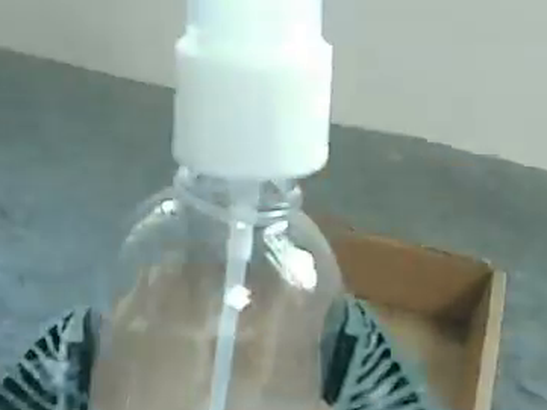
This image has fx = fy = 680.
1. Can you tell how far the bottle at 217,329 is from the camera?
a. 96 mm b. 141 mm c. 207 mm d. 65 mm
a
2. Can you tell how far pixel 208,248 is from the camera?
a. 65 mm b. 43 mm c. 98 mm
c
3. Which is the more faraway one, pixel 540,194 or pixel 205,90?
a. pixel 205,90 b. pixel 540,194
b
4. I'd like to know which is nearer the camera: pixel 525,403 or pixel 262,224.
a. pixel 525,403 b. pixel 262,224
b
